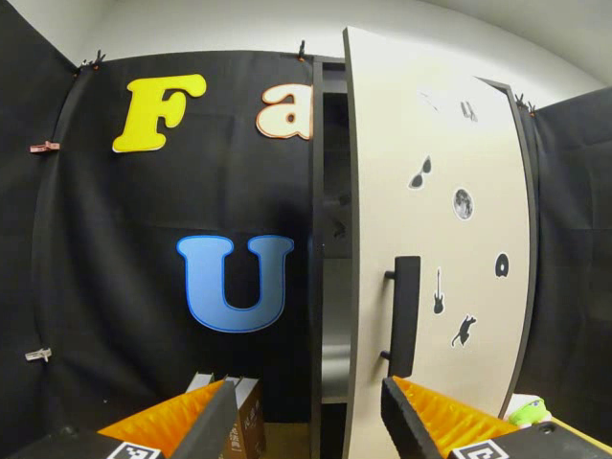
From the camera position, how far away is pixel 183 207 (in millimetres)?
822

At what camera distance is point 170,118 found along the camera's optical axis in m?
0.834

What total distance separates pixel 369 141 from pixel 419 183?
3.30 inches

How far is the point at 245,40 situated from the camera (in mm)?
929

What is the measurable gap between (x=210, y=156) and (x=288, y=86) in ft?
1.248

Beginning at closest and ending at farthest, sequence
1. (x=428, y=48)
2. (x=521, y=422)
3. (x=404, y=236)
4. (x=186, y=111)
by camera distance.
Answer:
1. (x=404, y=236)
2. (x=521, y=422)
3. (x=186, y=111)
4. (x=428, y=48)

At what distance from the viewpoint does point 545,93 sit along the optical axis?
0.988m

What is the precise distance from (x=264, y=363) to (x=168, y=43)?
4.312 feet

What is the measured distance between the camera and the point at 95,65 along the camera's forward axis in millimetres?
774

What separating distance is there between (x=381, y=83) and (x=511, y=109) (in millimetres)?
308

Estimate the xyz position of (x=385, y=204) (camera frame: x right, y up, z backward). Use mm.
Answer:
(87, 32, -328)

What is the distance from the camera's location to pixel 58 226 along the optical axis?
2.270ft

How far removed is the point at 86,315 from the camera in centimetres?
70.1

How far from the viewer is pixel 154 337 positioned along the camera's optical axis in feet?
2.472

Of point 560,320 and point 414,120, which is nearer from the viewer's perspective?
point 414,120

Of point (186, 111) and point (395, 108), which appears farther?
point (186, 111)

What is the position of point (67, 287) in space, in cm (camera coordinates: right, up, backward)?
(-70.3, -18.7, -68.6)

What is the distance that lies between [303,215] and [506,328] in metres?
0.627

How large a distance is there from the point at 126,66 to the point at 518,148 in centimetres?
119.9

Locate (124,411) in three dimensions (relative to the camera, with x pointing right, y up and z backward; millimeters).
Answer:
(-588, -659, -692)

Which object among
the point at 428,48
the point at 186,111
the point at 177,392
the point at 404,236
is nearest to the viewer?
the point at 404,236

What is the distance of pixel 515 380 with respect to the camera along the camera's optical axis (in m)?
0.391
